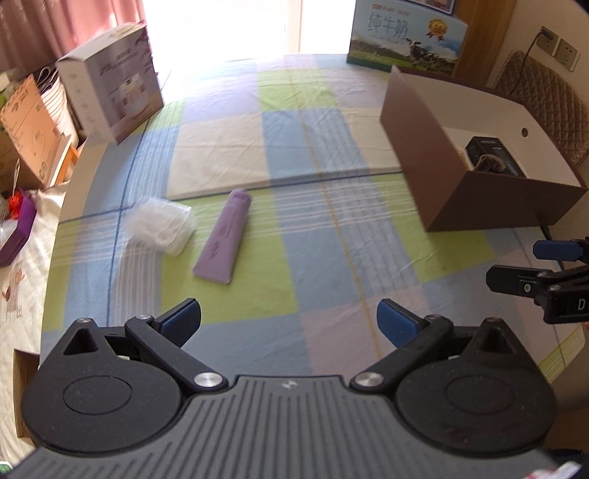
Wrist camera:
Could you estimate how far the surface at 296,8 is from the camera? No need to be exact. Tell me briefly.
1.2 m, roughly.
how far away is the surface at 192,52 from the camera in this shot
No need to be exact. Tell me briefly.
1.4 m or so.
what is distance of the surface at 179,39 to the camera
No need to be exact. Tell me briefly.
Looks like 1.2 m.
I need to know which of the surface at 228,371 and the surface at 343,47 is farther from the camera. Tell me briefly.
The surface at 343,47 is the farther one.
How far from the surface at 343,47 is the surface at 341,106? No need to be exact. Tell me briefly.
Around 1.5 m, point to point.
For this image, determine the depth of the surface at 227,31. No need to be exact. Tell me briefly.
Close to 1.3 m.
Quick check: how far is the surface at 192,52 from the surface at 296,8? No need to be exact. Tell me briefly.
Somewhere around 0.7 m.
